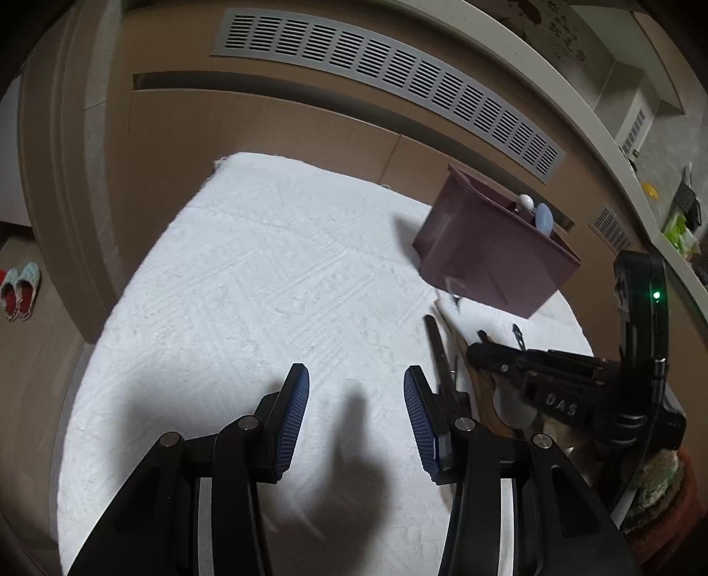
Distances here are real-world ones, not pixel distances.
Q: How far is the point at (306,120) away from the point at (293,255)? No need to be exact.
A: 24 cm.
Q: Which one is closer up, the point at (334,118) or the point at (378,440)?
A: The point at (378,440).
Q: How far off is the point at (520,432) from whoever took this picture? No need to be exact.
A: 17 cm.
Q: Length of the straight line joining the point at (281,192) and the point at (520,432)? No need to be exact.
A: 34 cm.
